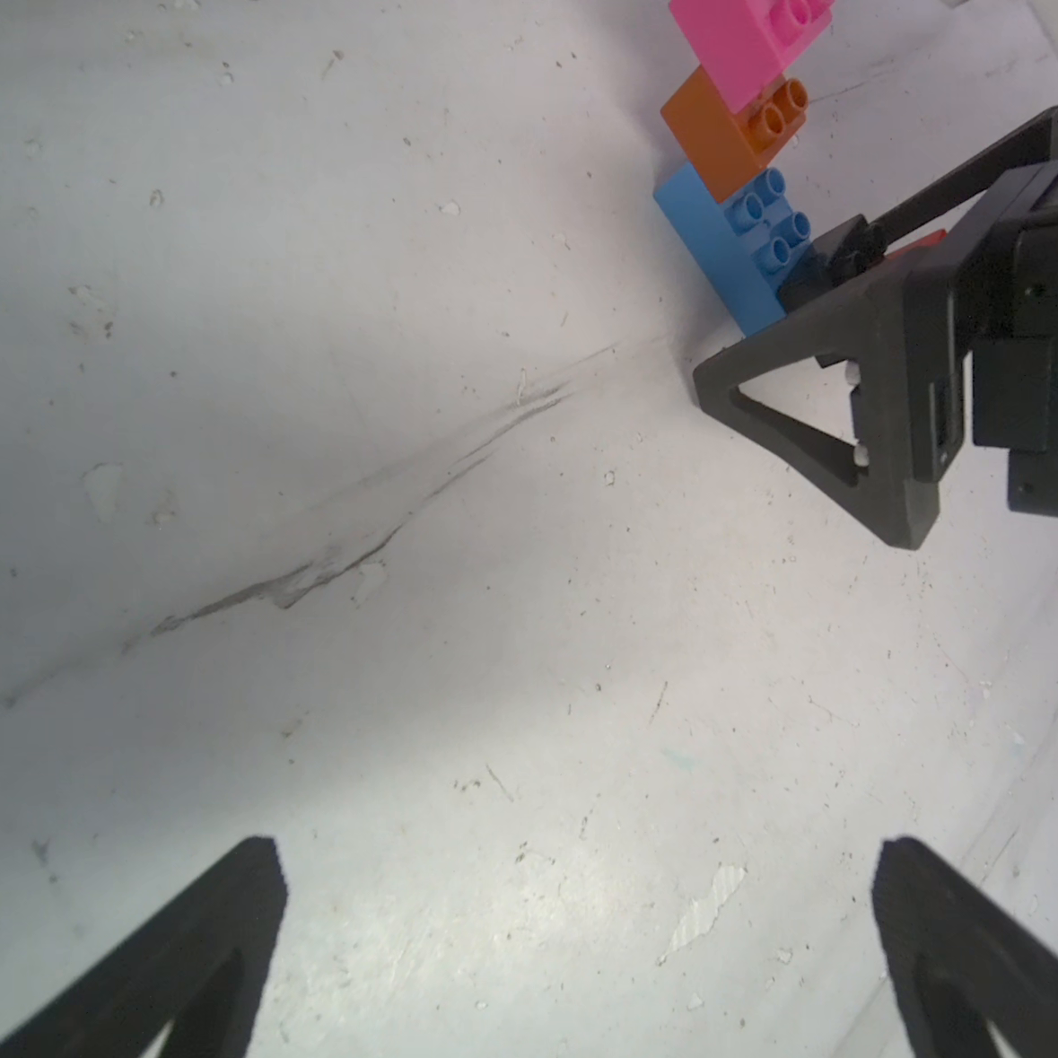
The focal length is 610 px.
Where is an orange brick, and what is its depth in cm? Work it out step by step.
Pixel: (730, 144)
Opposite edges: (688, 79), (774, 155)
Span in pixels = sqrt((774 - 688)^2 + (155 - 79)^2) = 115 px
Actual span: about 3.3 cm
Distance = focal length * actual span / span in pixels = 610 * 3.3 / 115 = 17.5 cm
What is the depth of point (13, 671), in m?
0.115
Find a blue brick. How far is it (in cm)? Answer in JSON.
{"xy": [747, 237], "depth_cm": 19.8}
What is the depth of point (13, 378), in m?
0.119
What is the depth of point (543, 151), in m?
0.185
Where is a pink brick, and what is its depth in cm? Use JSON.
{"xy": [747, 39], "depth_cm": 15.4}
